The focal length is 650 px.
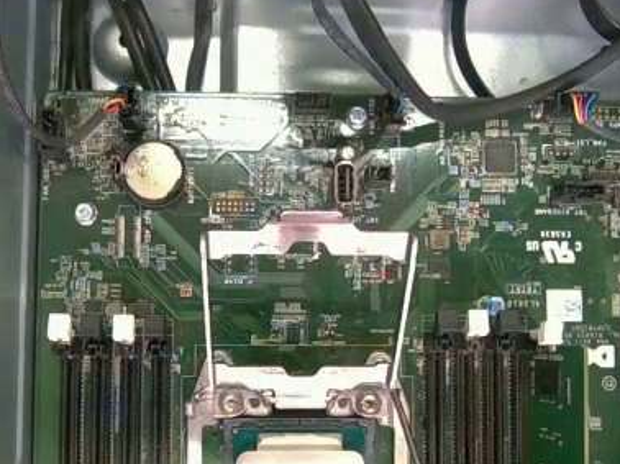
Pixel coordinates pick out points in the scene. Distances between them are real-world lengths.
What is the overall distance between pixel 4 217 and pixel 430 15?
6.78 inches

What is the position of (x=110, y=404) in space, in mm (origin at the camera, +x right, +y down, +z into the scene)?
(-67, 58, 213)

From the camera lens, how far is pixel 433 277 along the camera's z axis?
0.23m

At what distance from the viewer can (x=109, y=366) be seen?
0.21 metres

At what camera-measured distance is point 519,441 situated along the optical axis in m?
0.22

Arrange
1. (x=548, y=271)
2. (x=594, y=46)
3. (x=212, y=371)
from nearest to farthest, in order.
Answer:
(x=212, y=371), (x=548, y=271), (x=594, y=46)

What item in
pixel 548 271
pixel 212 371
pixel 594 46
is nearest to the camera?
pixel 212 371

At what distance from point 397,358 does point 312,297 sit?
36 millimetres

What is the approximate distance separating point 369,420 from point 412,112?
0.11 m

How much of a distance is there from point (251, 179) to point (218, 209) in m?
0.02

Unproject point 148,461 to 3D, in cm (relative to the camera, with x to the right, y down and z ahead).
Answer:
(-5.5, 7.8, 21.1)

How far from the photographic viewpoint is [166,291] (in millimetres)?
223

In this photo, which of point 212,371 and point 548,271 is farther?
point 548,271

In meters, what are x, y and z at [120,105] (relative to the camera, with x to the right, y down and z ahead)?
(-0.062, -0.041, 0.214)

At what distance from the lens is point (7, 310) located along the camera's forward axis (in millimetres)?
199

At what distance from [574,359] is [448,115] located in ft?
0.29

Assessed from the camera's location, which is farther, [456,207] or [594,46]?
[594,46]

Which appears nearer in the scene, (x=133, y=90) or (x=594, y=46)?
(x=133, y=90)

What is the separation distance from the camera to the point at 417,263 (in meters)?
0.23

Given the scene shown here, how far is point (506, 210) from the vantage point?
237 mm

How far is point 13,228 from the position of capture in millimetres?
208

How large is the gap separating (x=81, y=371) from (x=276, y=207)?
0.286 ft

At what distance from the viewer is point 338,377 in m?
0.22
